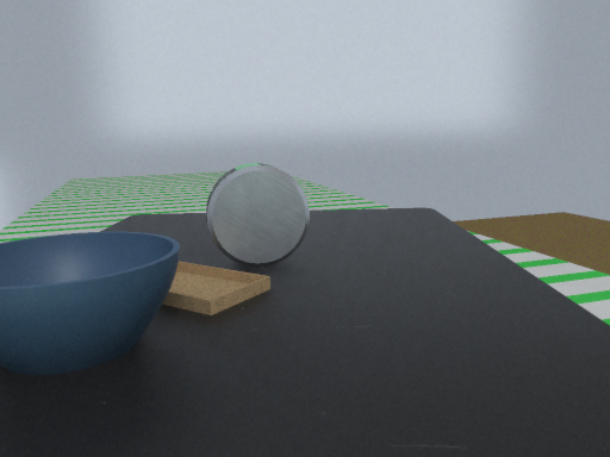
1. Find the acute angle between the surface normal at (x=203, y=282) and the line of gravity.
1 degree
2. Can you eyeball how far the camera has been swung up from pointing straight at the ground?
79 degrees
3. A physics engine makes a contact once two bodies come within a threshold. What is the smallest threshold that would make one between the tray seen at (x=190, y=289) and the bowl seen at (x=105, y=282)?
2.7 cm
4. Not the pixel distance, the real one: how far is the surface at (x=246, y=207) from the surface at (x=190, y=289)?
8.5 cm
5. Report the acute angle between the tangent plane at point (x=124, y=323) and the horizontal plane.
60 degrees
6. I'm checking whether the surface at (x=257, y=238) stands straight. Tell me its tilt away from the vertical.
0 degrees
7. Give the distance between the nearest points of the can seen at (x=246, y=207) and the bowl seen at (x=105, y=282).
9.5 cm
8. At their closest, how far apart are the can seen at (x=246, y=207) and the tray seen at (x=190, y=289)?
2.3 cm
